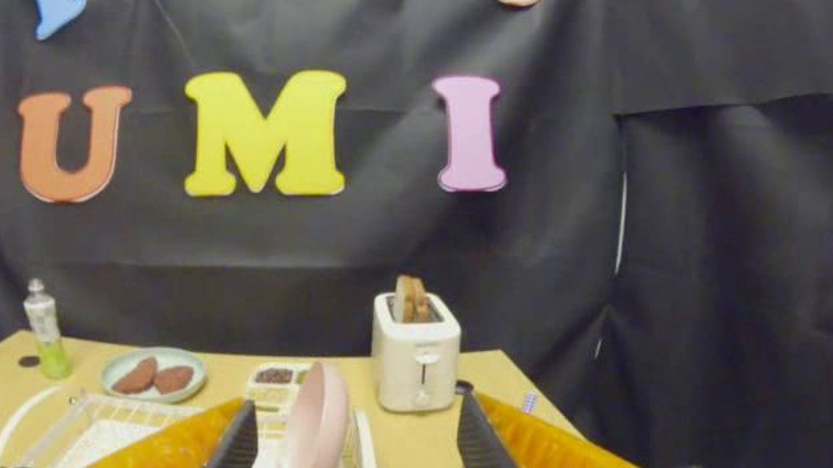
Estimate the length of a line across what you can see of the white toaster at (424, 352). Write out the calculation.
True span ≈ 13.6 cm
Endpoints: (372, 352), (459, 352)
Span in the image = 459 - 372 = 87 px
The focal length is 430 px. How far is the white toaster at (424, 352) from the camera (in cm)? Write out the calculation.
Distance from the camera = focal length × true span / span in the image = 430 × 13.6 / 87 = 67.2 cm
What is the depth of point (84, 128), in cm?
81.8
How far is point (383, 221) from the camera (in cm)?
94.6
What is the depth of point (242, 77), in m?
0.86
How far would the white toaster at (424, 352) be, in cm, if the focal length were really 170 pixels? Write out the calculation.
Distance from the camera = focal length × true span / span in the image = 170 × 13.6 / 87 = 26.6 cm
